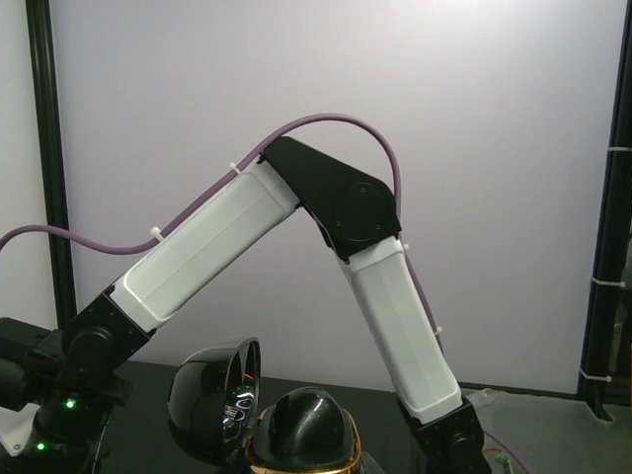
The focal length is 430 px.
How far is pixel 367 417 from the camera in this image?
2.267 ft

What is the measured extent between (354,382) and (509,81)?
59.4 centimetres

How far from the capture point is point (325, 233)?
0.386 m

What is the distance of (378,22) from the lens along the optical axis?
71.3 centimetres

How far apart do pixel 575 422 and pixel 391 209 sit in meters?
0.555

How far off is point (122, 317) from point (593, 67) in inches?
29.01

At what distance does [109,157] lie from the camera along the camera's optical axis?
2.788 ft

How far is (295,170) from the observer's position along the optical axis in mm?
346

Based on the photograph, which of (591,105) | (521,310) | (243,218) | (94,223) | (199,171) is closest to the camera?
(243,218)

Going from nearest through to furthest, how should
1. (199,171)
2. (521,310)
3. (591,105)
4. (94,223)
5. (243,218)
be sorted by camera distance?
(243,218)
(591,105)
(521,310)
(199,171)
(94,223)

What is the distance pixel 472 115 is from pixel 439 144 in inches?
2.67

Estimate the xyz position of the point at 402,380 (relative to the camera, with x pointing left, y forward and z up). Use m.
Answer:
(-0.083, 0.419, -0.140)

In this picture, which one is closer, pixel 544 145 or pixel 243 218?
pixel 243 218

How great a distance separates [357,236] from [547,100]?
50.6cm

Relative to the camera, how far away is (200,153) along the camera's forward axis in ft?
2.664

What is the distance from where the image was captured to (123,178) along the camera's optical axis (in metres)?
0.852

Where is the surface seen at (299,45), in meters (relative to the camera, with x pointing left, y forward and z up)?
(0.029, 0.743, 0.331)

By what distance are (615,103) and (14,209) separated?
1.043 metres

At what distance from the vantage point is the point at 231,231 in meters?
0.364

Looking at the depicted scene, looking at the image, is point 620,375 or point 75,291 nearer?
point 620,375

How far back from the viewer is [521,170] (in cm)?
71.1

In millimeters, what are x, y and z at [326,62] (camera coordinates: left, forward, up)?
(-17, 741, 300)

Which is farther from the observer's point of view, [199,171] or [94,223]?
[94,223]
